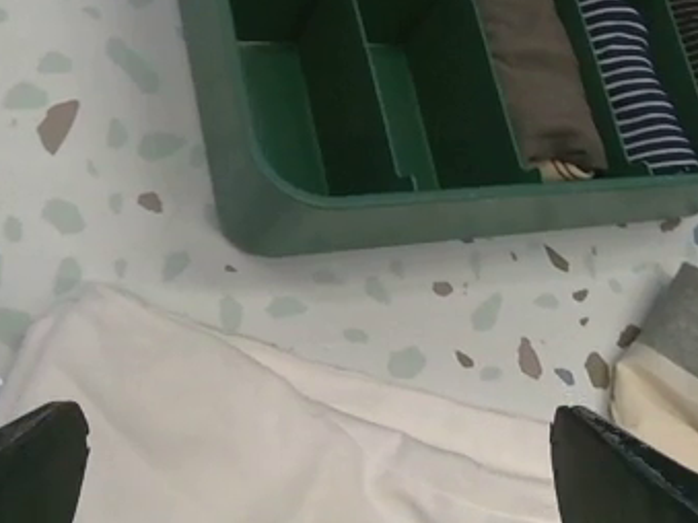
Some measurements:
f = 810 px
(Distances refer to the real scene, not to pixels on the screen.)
(1) Straight-line distance, the point at (x=186, y=50) to the point at (x=215, y=486)? A rough figure will do. Write numbers in words.
Solution: One hundred ninety-seven millimetres.
(2) Ranking the point at (x=573, y=454) and the point at (x=381, y=264) by distance from the camera, which comes out farther?
Solution: The point at (x=381, y=264).
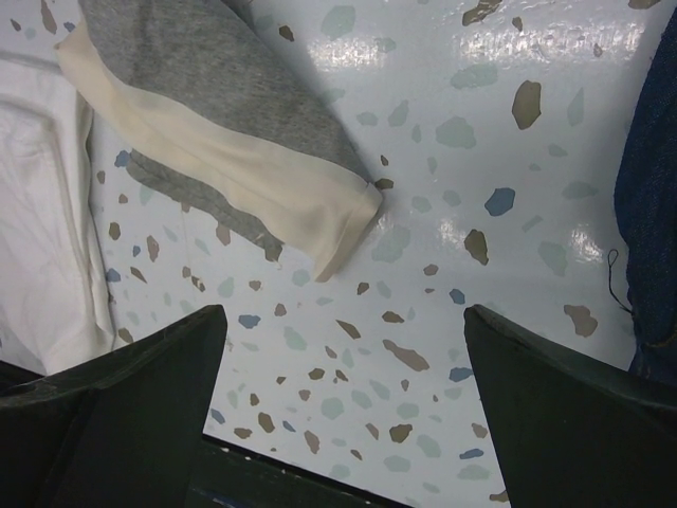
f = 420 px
(3) Straight-line distance, the point at (x=388, y=322) to the point at (x=355, y=50)? A rough figure will do. Write numbers in words.
Solution: One hundred fifty-one millimetres.
